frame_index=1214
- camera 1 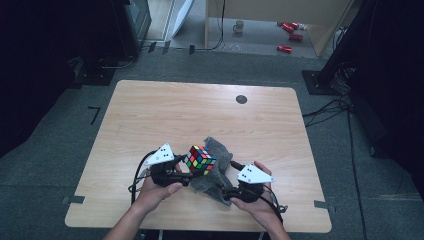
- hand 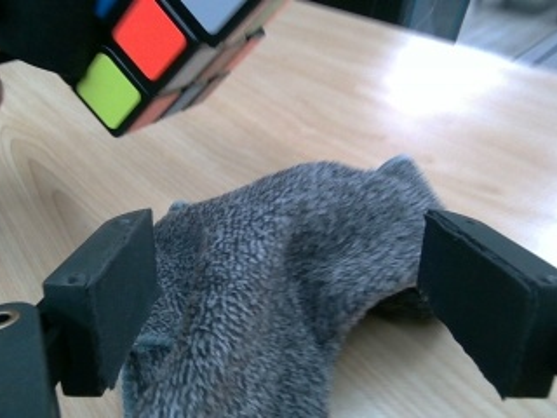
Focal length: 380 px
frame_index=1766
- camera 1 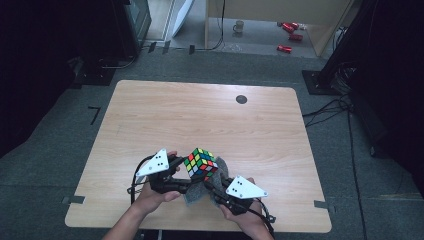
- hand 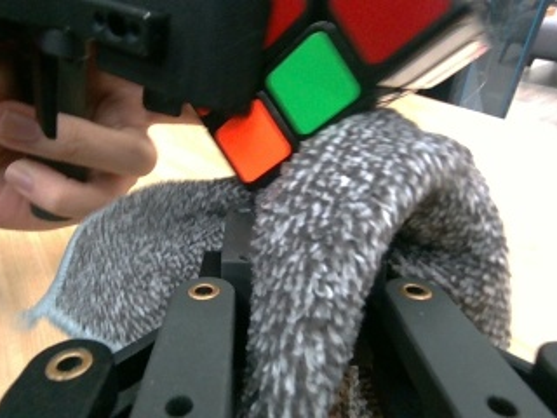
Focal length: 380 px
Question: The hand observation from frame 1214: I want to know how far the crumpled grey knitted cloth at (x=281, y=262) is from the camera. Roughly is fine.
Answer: Roughly 16 centimetres.

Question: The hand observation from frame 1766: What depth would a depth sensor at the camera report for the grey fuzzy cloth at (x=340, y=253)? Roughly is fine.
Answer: Maybe 6 centimetres.

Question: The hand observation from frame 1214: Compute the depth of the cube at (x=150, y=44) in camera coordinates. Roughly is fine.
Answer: Roughly 9 centimetres from the viewpoint.

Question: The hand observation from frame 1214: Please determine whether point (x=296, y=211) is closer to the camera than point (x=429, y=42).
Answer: yes

